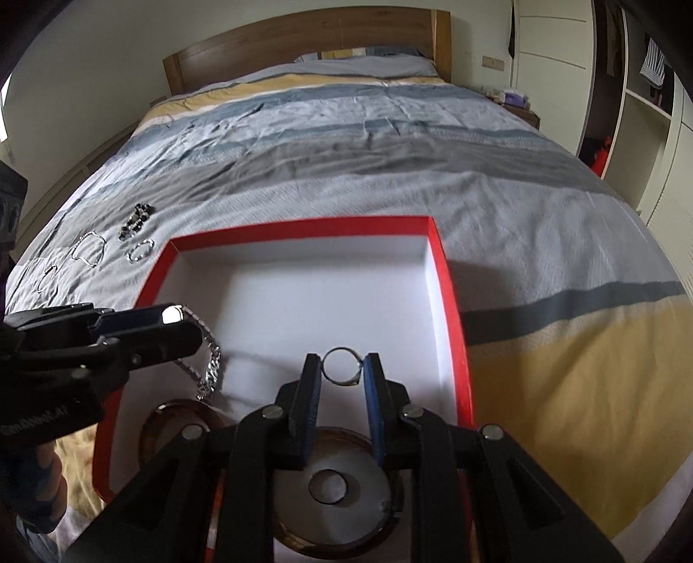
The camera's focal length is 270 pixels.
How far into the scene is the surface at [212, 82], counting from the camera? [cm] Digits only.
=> 115.5
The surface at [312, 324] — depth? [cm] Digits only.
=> 16.8
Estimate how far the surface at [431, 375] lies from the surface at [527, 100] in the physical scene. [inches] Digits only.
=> 74.0
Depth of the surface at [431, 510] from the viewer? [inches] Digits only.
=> 1.6
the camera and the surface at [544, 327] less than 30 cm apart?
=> yes
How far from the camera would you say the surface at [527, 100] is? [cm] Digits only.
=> 102.2
